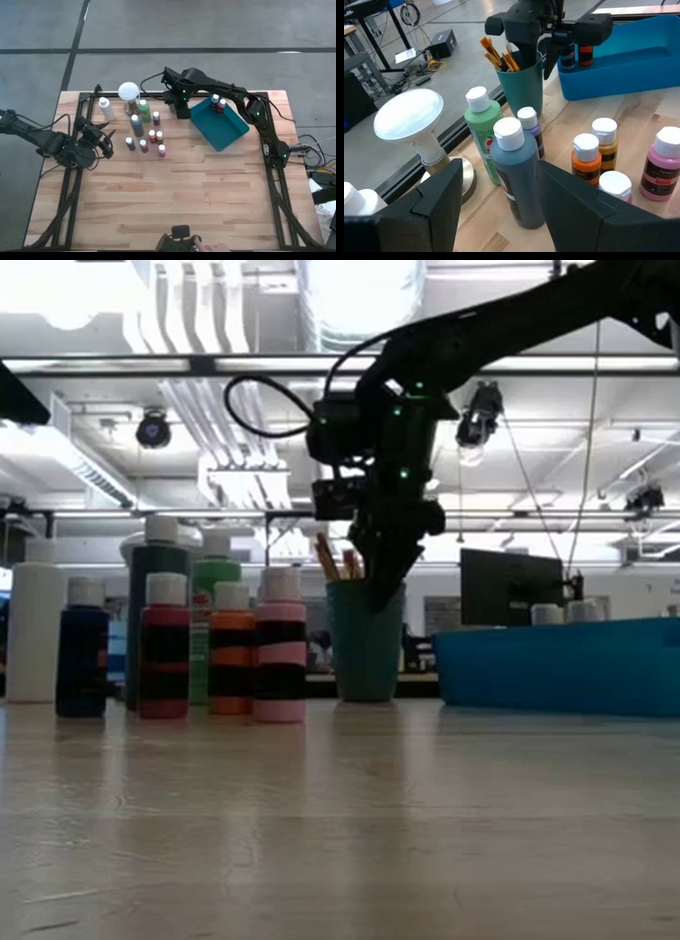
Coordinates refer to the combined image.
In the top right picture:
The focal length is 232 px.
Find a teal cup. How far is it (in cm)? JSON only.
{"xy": [521, 78], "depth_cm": 38.8}
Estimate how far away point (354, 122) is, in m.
2.46
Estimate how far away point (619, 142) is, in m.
0.37
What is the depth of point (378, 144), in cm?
210.8
